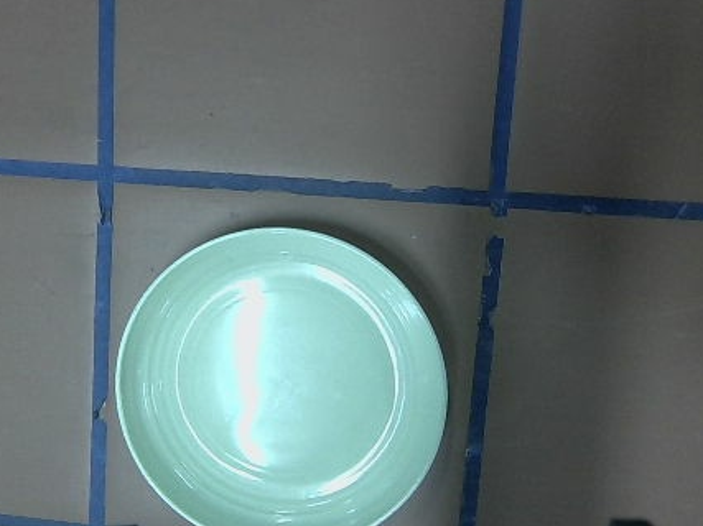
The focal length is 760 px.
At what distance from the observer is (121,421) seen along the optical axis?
47.1 centimetres

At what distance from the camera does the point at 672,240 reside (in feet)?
1.51

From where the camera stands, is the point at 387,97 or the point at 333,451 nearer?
the point at 387,97

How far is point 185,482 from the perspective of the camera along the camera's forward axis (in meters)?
0.48

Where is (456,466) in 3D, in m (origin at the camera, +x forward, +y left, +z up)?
(0.488, -0.067, -0.129)

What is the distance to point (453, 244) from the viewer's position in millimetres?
467

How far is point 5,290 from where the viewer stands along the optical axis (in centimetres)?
48.3

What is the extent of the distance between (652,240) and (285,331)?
22.7 centimetres

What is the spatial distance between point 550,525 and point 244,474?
0.650 feet

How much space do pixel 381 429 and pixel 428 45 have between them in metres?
0.24

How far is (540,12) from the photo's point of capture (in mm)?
445

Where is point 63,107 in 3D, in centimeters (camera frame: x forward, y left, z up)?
(46.4, 17.9, 9.7)

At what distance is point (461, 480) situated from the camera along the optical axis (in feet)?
1.60

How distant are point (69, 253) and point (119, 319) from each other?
0.05 m

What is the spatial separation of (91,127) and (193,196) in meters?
0.08

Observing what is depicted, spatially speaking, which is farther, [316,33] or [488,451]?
[488,451]

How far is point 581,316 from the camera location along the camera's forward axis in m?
0.47

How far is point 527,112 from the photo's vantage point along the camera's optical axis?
1.488ft

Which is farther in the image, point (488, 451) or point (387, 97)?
point (488, 451)

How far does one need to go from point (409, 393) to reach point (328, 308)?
73 mm

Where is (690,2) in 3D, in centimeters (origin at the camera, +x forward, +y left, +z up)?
(44.1, -19.2, 14.8)
